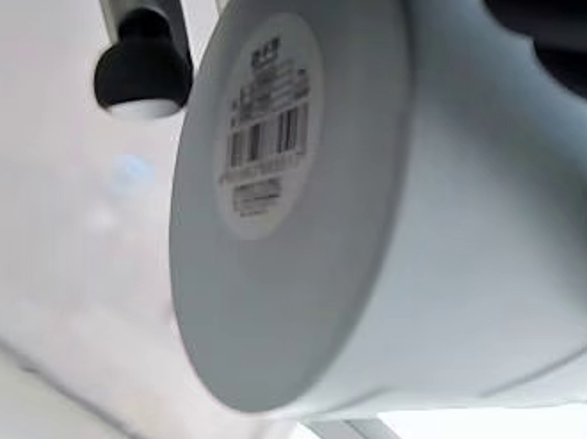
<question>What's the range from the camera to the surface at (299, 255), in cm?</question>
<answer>8.4 cm</answer>
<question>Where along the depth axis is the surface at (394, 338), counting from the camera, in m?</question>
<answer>0.078 m</answer>
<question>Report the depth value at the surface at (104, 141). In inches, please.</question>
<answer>29.3 in</answer>
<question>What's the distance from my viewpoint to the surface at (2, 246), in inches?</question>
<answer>27.7 in</answer>
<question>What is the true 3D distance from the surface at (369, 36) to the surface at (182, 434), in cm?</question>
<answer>81.7 cm</answer>
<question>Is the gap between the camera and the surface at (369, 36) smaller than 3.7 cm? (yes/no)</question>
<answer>No</answer>
